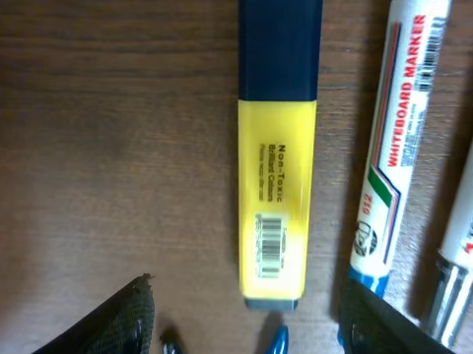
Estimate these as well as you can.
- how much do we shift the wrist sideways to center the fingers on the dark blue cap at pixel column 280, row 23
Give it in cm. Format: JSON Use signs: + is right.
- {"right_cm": 0.9}
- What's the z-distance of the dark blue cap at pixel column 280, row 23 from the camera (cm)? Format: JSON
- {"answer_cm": 9.2}
